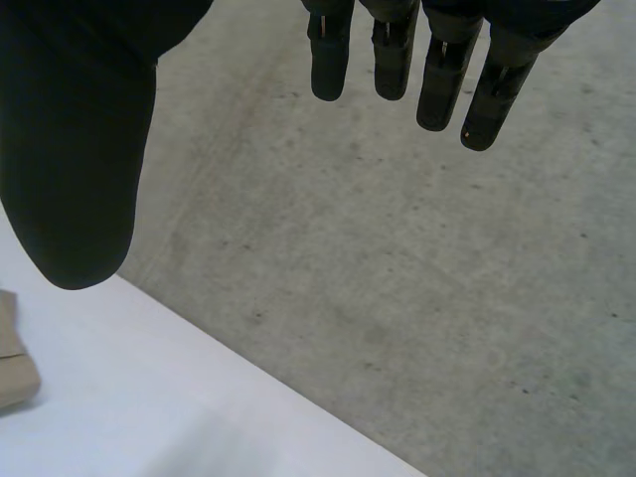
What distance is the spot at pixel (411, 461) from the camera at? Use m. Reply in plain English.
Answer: The spot at pixel (411, 461) lies at roughly 0.647 metres from the camera.
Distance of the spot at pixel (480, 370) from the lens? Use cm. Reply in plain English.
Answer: Looking through the camera, the spot at pixel (480, 370) is about 61.8 centimetres away.
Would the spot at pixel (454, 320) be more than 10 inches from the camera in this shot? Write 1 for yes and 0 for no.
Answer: 1
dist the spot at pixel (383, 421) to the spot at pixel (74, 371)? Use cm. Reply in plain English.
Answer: Straight-line distance, the spot at pixel (383, 421) to the spot at pixel (74, 371): 46.8 centimetres.
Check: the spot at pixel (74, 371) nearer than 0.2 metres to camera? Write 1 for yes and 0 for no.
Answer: 0
